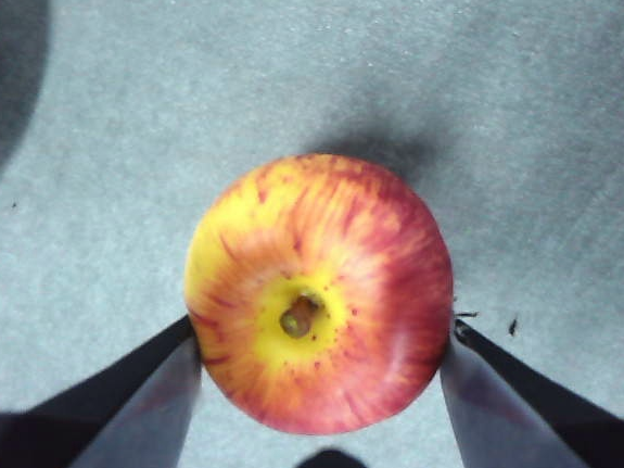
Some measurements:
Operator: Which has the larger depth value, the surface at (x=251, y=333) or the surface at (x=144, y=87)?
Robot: surface at (x=144, y=87)
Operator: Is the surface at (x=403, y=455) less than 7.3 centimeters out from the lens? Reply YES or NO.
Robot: NO
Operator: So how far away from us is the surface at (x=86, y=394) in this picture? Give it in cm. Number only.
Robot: 9
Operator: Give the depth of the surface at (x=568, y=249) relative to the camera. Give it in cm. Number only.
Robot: 16
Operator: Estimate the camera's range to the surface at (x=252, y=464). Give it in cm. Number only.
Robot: 18
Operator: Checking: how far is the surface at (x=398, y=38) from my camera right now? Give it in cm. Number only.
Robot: 16
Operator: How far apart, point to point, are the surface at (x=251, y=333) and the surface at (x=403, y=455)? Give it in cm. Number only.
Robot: 10
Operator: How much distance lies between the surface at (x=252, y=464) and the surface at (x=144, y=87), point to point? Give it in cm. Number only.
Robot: 14
